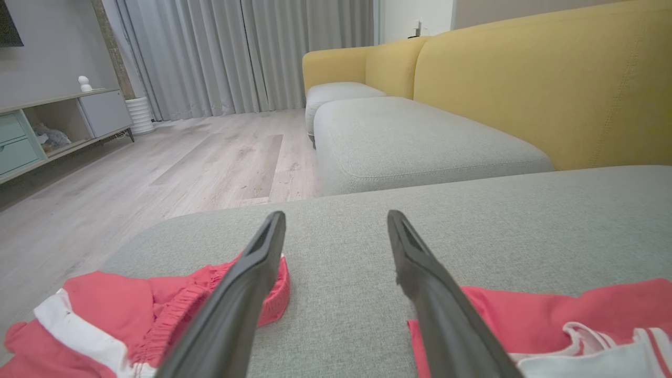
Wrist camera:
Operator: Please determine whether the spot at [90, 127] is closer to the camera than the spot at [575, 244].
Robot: no
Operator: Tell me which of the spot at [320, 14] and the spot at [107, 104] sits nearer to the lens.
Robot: the spot at [107, 104]
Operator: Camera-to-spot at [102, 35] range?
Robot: 243 cm
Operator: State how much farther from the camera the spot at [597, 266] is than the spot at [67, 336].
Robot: 4 cm
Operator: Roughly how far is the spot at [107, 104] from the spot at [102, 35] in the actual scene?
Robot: 101 cm
